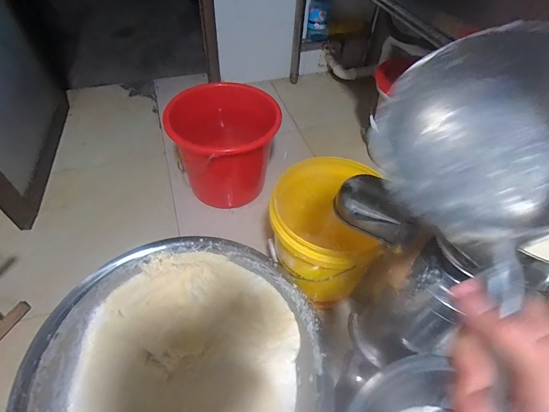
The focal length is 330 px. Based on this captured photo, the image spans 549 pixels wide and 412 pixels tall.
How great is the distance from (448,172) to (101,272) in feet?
2.630

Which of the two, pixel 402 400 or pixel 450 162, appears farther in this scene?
pixel 402 400

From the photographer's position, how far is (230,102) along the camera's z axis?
110.2 cm

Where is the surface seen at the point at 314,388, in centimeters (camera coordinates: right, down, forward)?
(8.4, 38.8, 70.3)

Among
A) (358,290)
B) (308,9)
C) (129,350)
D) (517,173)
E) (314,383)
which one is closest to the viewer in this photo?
(517,173)

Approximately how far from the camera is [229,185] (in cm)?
111.2

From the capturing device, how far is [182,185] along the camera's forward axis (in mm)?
1199

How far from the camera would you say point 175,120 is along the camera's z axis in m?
1.043

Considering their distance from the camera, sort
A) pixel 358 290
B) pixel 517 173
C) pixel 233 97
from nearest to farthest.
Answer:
pixel 517 173 < pixel 358 290 < pixel 233 97

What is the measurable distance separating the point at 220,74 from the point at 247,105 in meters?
0.573

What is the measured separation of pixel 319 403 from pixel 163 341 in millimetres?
374

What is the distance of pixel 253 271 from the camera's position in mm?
887

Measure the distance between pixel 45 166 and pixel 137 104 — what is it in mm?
504

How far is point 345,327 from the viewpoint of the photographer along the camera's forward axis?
0.938 m

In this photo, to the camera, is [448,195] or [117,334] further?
[117,334]

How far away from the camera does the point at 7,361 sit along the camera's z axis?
0.829 metres

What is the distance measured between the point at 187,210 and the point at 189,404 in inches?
23.36

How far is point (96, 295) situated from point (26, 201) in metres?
0.509

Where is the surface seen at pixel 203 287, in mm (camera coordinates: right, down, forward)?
(-175, 199, 797)

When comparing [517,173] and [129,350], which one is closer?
[517,173]

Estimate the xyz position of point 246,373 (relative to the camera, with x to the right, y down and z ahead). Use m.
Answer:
(-0.069, 0.405, 0.792)

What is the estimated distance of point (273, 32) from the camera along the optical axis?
1563mm

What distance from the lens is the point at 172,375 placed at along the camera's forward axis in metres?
0.768
